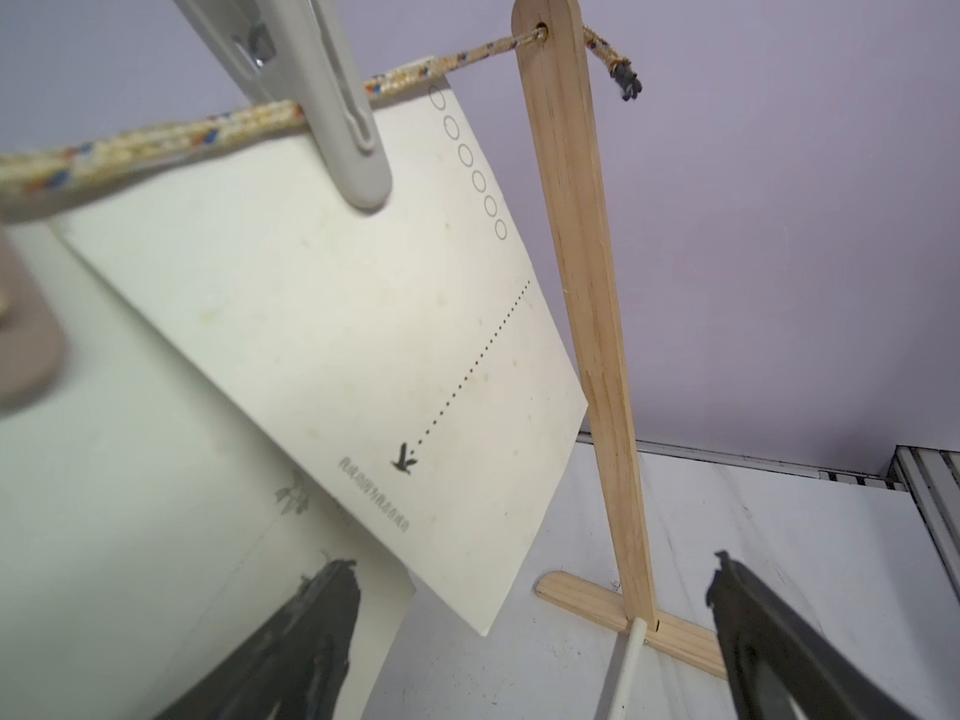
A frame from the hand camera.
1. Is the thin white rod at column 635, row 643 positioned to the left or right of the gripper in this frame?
right
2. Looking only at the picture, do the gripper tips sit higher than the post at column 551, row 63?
no
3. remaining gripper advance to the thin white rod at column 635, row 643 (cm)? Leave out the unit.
15.3
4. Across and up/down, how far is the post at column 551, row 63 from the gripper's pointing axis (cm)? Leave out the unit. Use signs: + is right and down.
[0.4, -11.2]
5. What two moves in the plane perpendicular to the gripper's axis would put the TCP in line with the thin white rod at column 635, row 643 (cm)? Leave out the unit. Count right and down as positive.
[8.6, 29.6]
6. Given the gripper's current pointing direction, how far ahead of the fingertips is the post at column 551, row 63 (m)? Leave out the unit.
0.129
